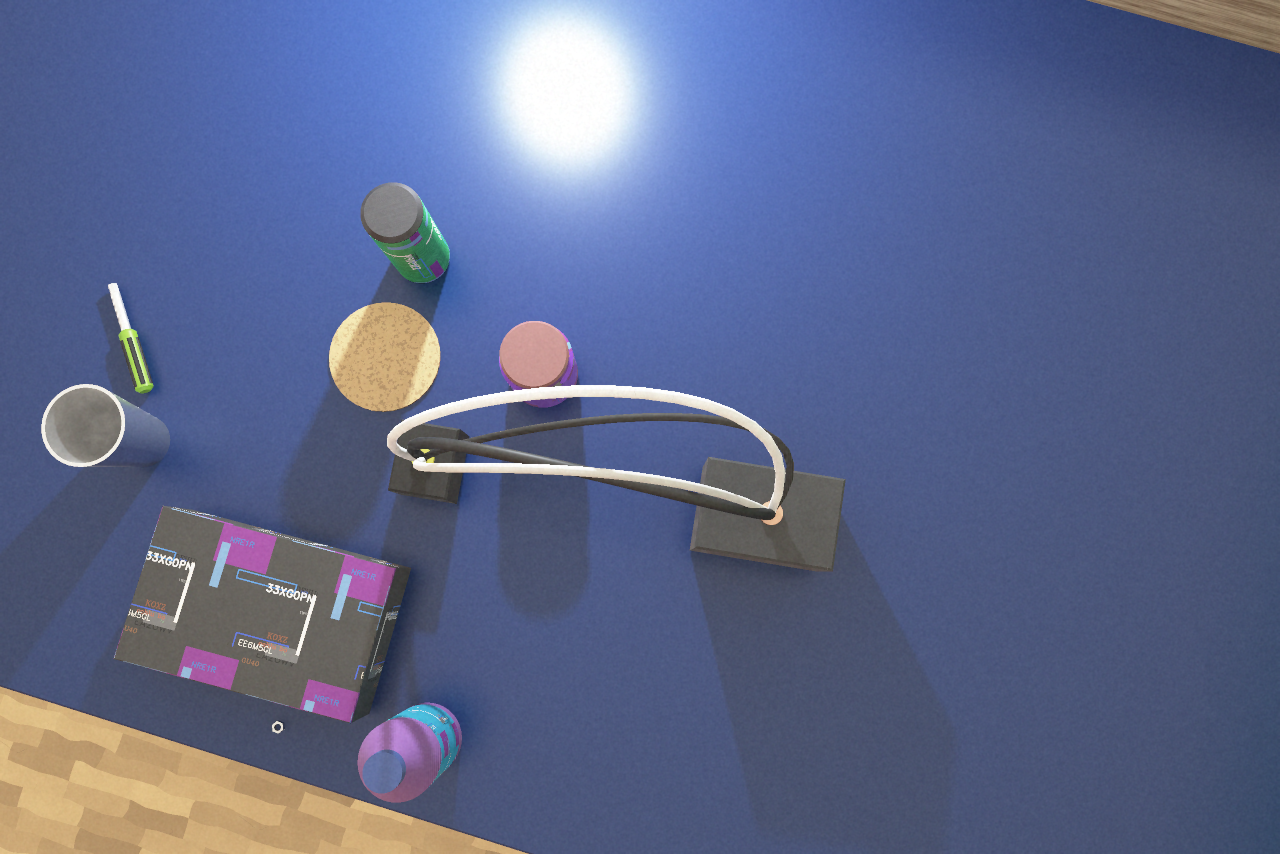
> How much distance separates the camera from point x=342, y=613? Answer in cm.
About 91.7 centimetres.
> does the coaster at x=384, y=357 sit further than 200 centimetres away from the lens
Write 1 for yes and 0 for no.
0
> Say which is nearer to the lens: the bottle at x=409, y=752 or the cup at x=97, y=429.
The bottle.
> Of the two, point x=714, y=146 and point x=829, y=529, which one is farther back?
Point x=714, y=146.
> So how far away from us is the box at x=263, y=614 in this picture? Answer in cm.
About 91.7 centimetres.
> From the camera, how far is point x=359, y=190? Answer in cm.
About 103.5 centimetres.
